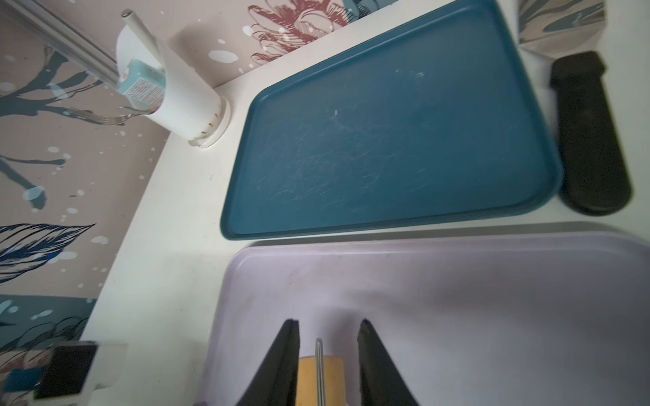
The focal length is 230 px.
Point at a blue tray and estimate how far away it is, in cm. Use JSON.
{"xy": [403, 134], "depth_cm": 25.8}
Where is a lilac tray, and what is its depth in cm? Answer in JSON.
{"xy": [506, 319], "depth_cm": 16.3}
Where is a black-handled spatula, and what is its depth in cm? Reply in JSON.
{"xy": [560, 26], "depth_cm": 22.4}
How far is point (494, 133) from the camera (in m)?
0.214
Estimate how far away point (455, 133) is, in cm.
23.1
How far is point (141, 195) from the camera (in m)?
0.588
